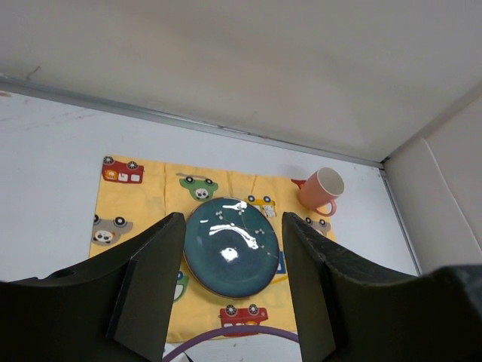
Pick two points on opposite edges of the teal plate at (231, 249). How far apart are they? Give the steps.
Physical span ≈ 21.0 cm
Edge pixels: (231, 198), (231, 297)
Span in the image = 297 − 198 = 99 px
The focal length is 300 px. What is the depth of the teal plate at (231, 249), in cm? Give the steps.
Distance from the camera = focal length × physical span ÷ span in the image = 300 × 21.0 ÷ 99 = 63.6 cm
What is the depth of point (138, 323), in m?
0.086
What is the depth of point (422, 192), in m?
0.903
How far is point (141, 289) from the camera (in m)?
0.088
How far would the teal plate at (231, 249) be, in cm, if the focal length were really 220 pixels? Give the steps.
Distance from the camera = focal length × physical span ÷ span in the image = 220 × 21.0 ÷ 99 = 46.7 cm
